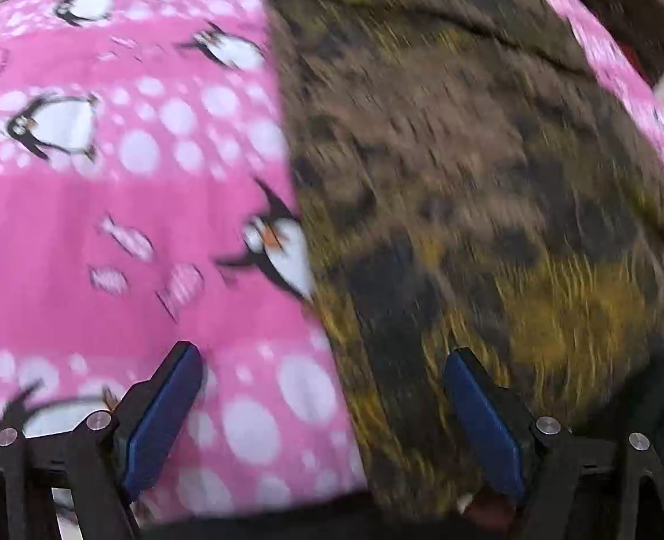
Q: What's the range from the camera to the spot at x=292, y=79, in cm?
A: 17.2 centimeters
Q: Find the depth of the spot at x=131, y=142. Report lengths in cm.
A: 13.4 centimeters
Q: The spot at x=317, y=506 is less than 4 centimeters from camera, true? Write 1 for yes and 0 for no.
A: 0
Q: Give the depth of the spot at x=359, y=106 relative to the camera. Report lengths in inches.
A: 7.0 inches
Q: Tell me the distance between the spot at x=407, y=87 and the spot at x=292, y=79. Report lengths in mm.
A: 72 millimeters
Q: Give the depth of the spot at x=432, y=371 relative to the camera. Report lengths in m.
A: 0.129 meters
